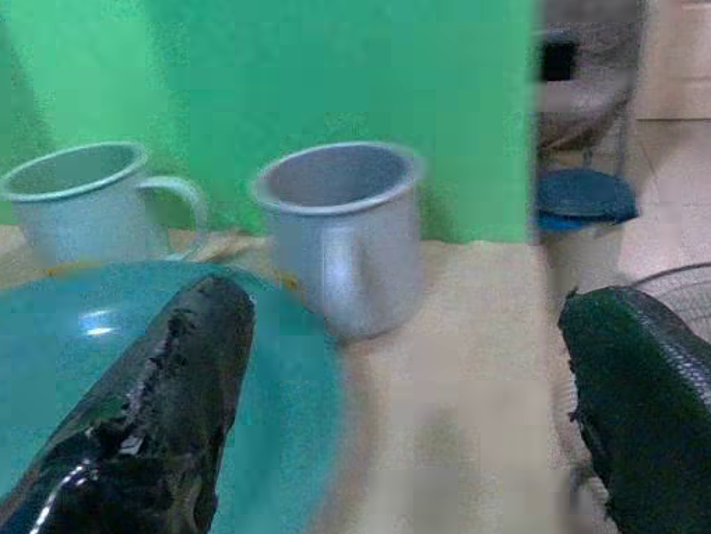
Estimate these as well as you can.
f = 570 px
[request] What distance is point <91, 260> from the camera at, in metres? Tell me briefly.
[reply] The camera is 0.325m from point <91, 260>.
[request] I need to know which is nearer the camera, point <477, 189> or point <199, 473>. Tell me briefly.
[reply] Point <199, 473>, by the look of it.
[request] Say the depth of point <426, 306>. (Unit: metres) Tell me briefly.
[reply] 0.319m from the camera.
